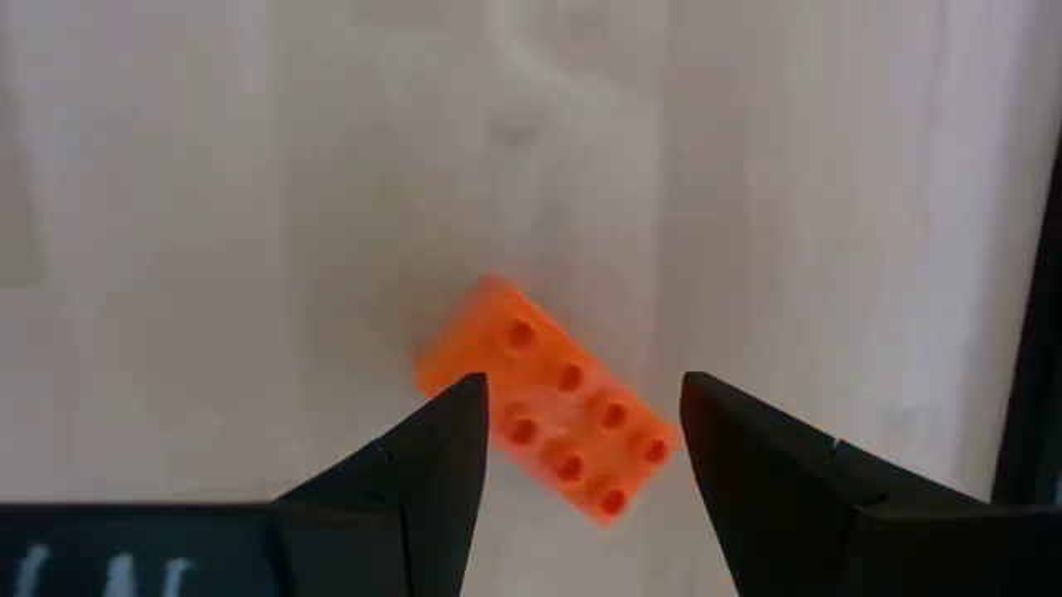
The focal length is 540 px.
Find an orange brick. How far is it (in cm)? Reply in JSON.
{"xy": [553, 417], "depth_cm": 11.6}
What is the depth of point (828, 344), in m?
0.164
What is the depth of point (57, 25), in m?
0.095
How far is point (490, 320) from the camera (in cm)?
11.2
